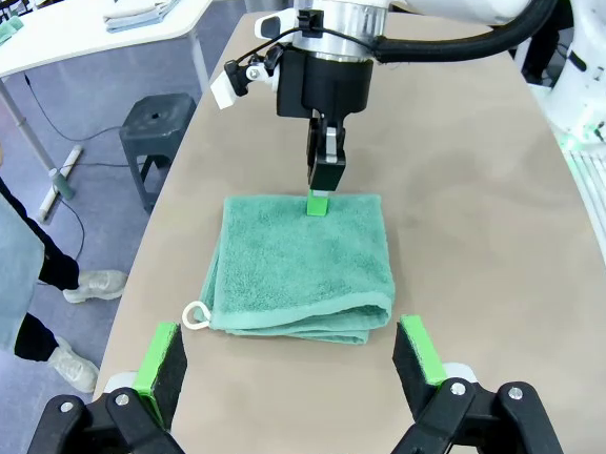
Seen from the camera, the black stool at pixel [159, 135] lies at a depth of 50.1 inches.
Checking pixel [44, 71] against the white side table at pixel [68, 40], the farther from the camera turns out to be pixel [44, 71].
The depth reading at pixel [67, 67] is 101.2 inches.
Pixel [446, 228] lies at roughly 17.0 inches from the camera.
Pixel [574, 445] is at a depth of 10.7 inches.
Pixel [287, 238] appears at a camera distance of 16.6 inches.
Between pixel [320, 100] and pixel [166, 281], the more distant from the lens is pixel [166, 281].
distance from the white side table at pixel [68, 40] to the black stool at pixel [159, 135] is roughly 19.1 inches
